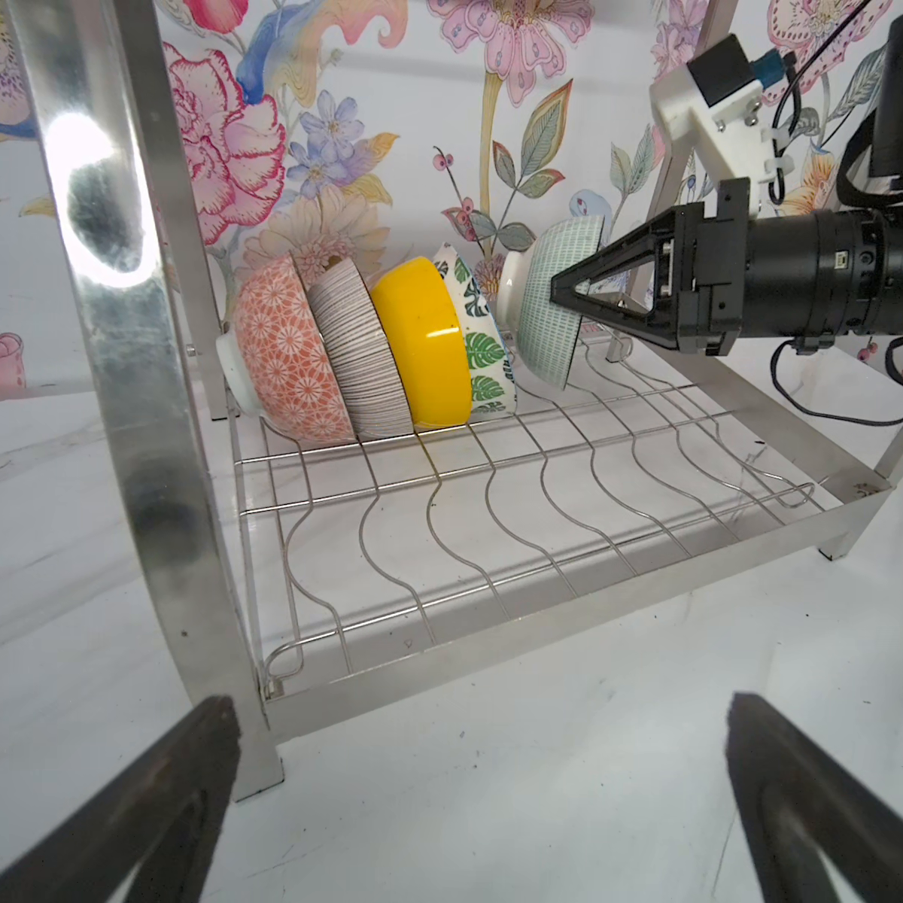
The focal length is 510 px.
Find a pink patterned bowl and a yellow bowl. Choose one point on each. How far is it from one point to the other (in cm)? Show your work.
Pink patterned bowl: at (277, 336), depth ≈ 26.6 cm
Yellow bowl: at (412, 302), depth ≈ 30.0 cm
Offset in the image plane ≈ 7.1 cm
Depth offset = 30.0 − 26.6 = 3.4 cm
Straight-line distance = √(offset in the image plane² + depth offset²) = √(7.1² + 3.4²) = 7.9 cm
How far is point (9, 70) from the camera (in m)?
0.326
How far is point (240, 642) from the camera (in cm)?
15.9
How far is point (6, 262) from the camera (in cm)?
37.8
